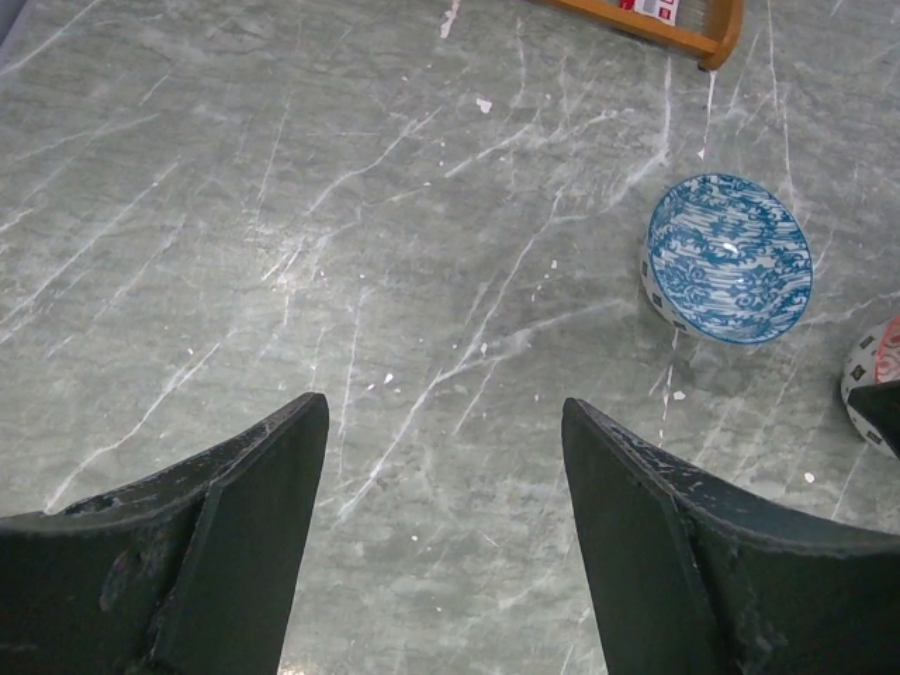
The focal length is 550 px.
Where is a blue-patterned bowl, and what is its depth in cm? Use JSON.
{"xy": [726, 260], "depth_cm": 40.3}
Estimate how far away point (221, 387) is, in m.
0.34
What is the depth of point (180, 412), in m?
0.34
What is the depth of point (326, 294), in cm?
36.7
